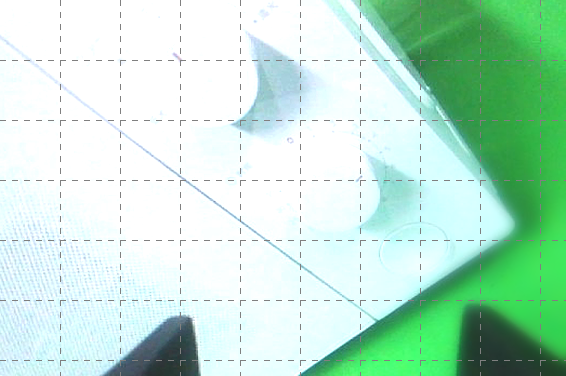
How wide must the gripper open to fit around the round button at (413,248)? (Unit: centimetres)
3.5 centimetres

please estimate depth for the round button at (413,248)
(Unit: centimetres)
27.2 centimetres

